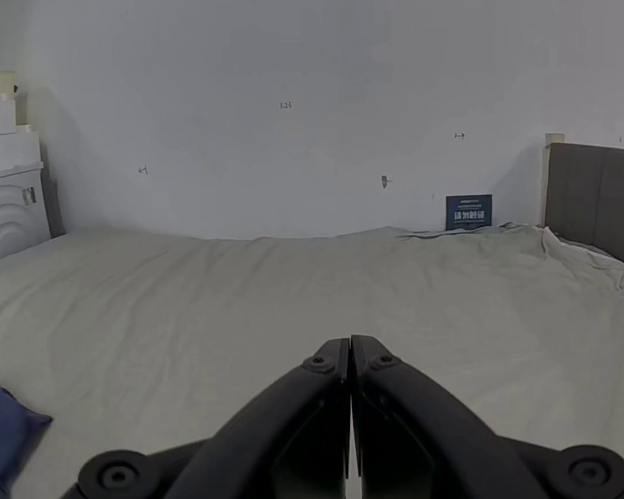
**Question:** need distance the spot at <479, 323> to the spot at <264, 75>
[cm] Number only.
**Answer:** 103.5

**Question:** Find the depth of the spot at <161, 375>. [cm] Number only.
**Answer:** 48.9

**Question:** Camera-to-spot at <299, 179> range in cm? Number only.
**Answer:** 116.9

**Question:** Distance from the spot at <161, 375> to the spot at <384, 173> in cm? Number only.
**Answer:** 92.7

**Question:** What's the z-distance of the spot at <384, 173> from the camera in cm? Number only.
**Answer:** 111.4

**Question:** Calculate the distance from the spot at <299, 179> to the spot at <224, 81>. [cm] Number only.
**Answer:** 46.6

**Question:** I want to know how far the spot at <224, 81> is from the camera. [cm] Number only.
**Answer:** 109.3

